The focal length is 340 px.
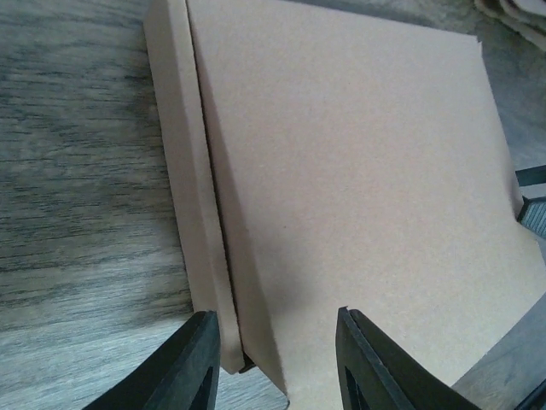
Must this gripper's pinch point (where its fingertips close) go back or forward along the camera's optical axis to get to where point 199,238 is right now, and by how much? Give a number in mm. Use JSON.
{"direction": "forward", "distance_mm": 19}

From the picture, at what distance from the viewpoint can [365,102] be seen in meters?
0.138

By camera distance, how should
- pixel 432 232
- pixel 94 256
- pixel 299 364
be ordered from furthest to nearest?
pixel 432 232 → pixel 94 256 → pixel 299 364

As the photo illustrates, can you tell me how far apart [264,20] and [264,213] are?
0.226ft

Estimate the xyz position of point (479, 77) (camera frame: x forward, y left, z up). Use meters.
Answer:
(0.198, -0.122, 0.078)

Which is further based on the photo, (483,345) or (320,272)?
(483,345)

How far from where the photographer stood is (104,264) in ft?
0.401

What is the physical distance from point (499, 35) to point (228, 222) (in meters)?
0.326

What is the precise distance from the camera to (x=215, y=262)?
0.107 meters

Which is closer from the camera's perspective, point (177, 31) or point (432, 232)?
point (177, 31)

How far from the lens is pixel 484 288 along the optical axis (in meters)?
0.161

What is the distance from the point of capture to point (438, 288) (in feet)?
0.463

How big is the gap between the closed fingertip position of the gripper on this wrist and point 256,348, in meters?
0.014

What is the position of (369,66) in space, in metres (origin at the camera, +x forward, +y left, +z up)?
(0.144, -0.040, 0.061)

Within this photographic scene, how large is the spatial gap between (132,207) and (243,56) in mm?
68

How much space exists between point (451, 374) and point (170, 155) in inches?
5.62

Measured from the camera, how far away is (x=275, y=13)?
0.121m

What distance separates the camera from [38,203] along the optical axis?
109mm

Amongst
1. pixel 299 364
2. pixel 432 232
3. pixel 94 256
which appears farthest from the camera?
pixel 432 232

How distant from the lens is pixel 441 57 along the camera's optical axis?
17.8cm

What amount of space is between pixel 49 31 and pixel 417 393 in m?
0.141

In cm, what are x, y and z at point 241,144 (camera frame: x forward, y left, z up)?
(10.4, 1.1, 2.0)

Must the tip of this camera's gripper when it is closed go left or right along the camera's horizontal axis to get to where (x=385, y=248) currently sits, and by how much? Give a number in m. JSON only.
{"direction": "right", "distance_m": 0.041}

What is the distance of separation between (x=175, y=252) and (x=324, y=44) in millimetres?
103

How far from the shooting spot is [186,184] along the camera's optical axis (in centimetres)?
11.5

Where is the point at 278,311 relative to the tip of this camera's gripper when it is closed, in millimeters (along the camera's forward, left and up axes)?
(5, 0, 4)

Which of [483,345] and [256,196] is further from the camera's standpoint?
[483,345]
